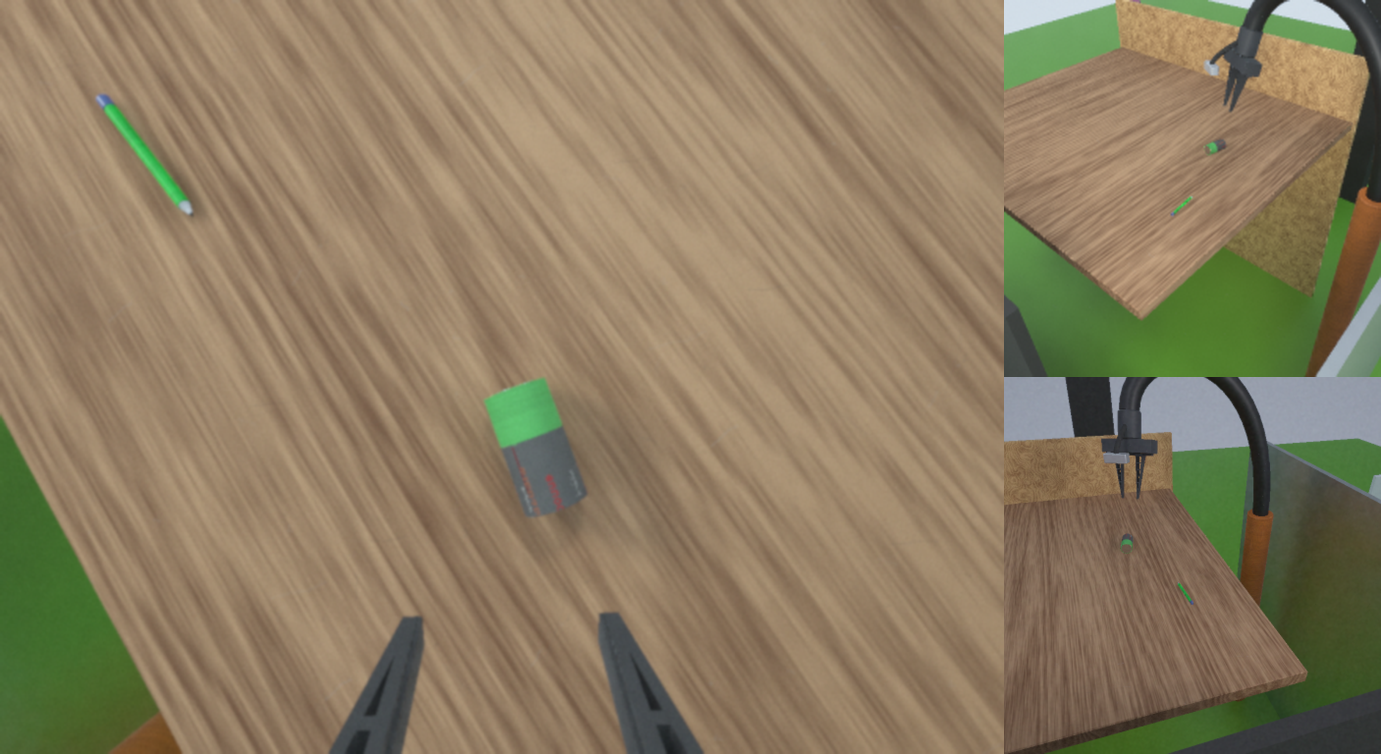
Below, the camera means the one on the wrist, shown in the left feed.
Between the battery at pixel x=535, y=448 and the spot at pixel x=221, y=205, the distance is 23 centimetres.
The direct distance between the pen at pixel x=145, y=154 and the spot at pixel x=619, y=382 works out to 30 centimetres.
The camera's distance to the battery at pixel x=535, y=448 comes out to 22 centimetres.
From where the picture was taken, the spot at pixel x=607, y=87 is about 27 centimetres away.
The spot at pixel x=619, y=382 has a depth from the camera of 25 centimetres.
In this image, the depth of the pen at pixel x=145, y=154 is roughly 27 centimetres.
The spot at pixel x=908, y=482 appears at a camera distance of 24 centimetres.
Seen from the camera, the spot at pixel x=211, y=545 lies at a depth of 26 centimetres.
